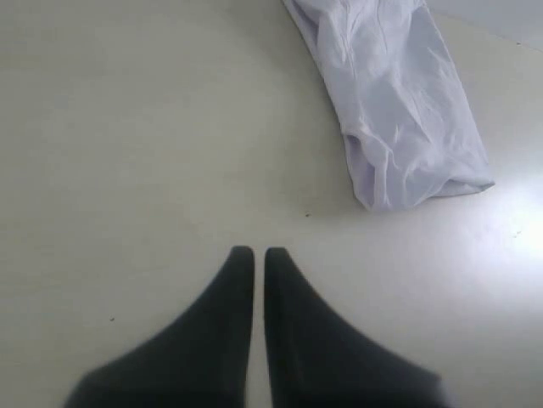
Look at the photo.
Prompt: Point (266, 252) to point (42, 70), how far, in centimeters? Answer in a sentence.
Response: The distance is about 19.7 centimetres.

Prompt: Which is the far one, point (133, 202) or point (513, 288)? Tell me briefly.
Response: Point (513, 288), by depth.

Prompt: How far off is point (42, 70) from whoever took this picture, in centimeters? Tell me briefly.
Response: About 28.0 centimetres from the camera.

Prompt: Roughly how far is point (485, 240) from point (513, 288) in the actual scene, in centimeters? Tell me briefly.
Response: Estimated: 5.9 centimetres.

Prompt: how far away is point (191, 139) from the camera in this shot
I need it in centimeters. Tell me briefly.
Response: Maybe 32.0 centimetres.

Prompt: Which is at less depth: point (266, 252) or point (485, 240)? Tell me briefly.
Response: Closer: point (266, 252)

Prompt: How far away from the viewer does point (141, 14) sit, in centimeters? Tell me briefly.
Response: 35.1 centimetres from the camera.

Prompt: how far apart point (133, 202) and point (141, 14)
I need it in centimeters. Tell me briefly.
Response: approx 17.3 centimetres

